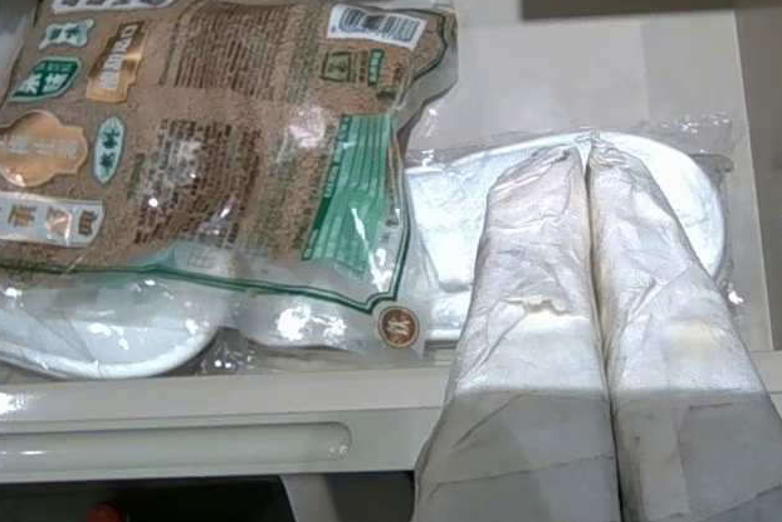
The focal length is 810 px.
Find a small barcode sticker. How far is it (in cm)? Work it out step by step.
Location: (355, 25)
Endpoints: (330, 20), (421, 33)
Size in the image = sqrt((421 - 330)^2 + (33 - 20)^2) = 92 px
Actual size: about 5.3 cm
Depth = focal length * actual size / size in the image = 810 * 5.3 / 92 = 46.7 cm
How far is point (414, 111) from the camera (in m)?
0.478
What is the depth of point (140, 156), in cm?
44.5
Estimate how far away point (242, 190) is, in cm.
43.9
